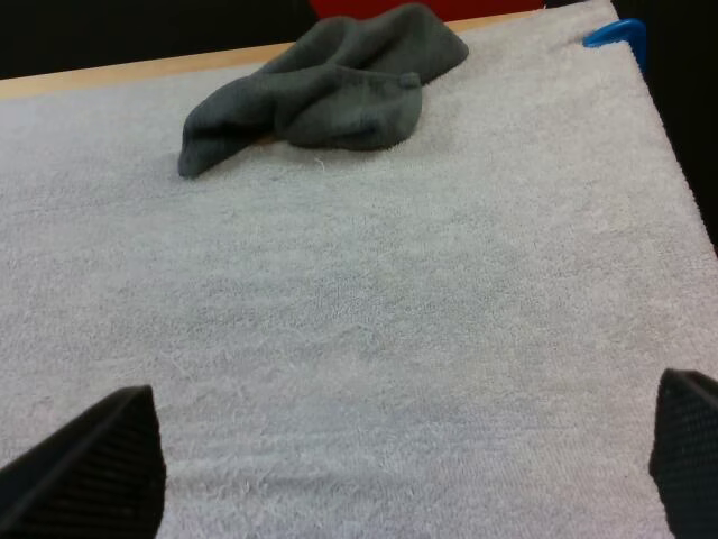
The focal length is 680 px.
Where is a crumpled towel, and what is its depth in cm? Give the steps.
Location: (331, 84)
Opposite edges: (192, 111), (456, 66)
Span in pixels = √((456 − 192)² + (111 − 66)²) = 268 px
Actual span ≈ 23.4 cm
Distance = focal length × actual span / span in pixels = 680 × 23.4 / 268 = 59.4 cm
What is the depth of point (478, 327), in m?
0.403
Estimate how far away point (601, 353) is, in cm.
37.6
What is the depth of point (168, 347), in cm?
43.3
